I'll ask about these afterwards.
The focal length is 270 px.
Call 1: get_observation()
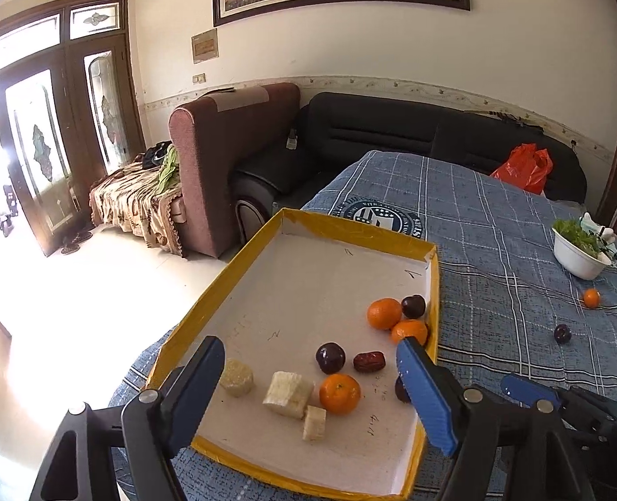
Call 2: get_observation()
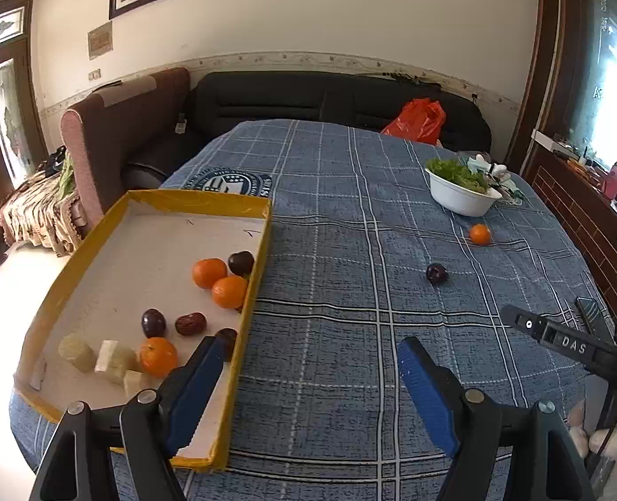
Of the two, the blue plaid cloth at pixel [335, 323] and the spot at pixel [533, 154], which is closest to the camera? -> The blue plaid cloth at pixel [335, 323].
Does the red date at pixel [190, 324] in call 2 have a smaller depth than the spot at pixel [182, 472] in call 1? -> No.
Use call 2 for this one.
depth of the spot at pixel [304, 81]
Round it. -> About 4 feet.
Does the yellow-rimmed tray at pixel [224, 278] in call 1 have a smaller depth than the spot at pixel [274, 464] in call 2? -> No.
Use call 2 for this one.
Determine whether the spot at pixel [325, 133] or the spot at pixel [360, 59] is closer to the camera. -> The spot at pixel [325, 133].
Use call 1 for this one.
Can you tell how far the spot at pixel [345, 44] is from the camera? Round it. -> About 5 feet.
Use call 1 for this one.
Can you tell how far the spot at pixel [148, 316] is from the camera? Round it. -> About 4 feet.
